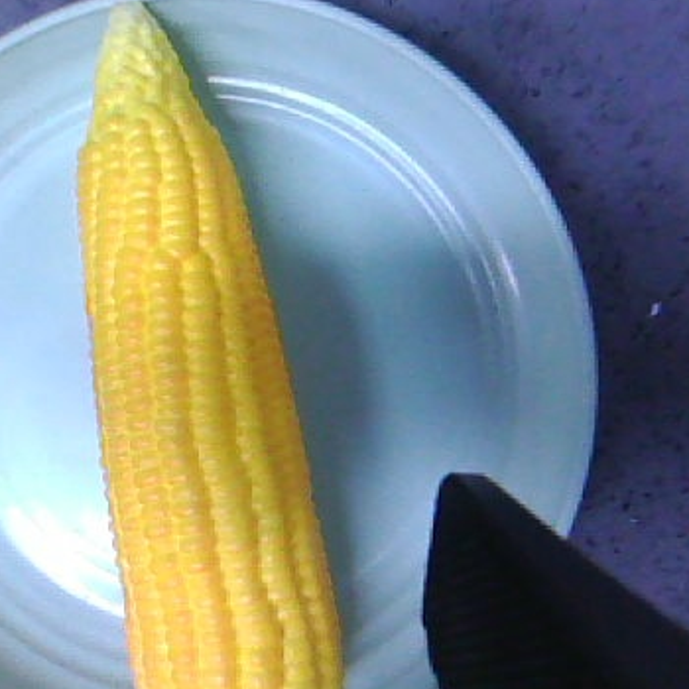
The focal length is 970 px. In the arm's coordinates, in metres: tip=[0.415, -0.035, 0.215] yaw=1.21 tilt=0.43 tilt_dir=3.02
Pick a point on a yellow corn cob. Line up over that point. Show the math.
Yellow corn cob: at (233, 626)
Where the gripper would land: (244, 458)
Error right in the image ~ -0.001 m
Error up in the image ~ -0.036 m
Image right, in the arm's axes = (cos(yaw), sin(yaw)) = (cos(1.21), sin(1.21)) = (0.353, 0.936)
Image up, in the arm's axes = (-sin(yaw), cos(yaw)) = (-0.936, 0.353)
Move = error right * image right + error up * image up = -0.001 * (0.353, 0.936) + (-0.036) * (-0.936, 0.353) = (0.033, -0.014) m
Target = tip + move = (0.415, -0.035) + (0.033, -0.014) = (0.448, -0.049) m
Distance to move = sqrt(0.033**2 + (-0.014)**2) = 0.036 m
Lined up already (within 0.02 m)? 0.036 >= 0.02, so no
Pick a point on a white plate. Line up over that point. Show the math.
White plate: at (422, 260)
Where the gripper would land: (244, 458)
Error right in the image ~ 0.044 m
Error up in the image ~ 0.048 m
Image right, in the arm's axes = (cos(yaw), sin(yaw)) = (cos(1.21), sin(1.21)) = (0.353, 0.936)
Image up, in the arm's axes = (-sin(yaw), cos(yaw)) = (-0.936, 0.353)
Move = error right * image right + error up * image up = 0.044 * (0.353, 0.936) + 0.048 * (-0.936, 0.353) = (-0.029, 0.058) m
Target = tip + move = (0.415, -0.035) + (-0.029, 0.058) = (0.386, 0.023) m
Distance to move = sqrt((-0.029)**2 + 0.058**2) = 0.065 m
Lined up already (within 0.02 m)? 0.065 >= 0.02, so no
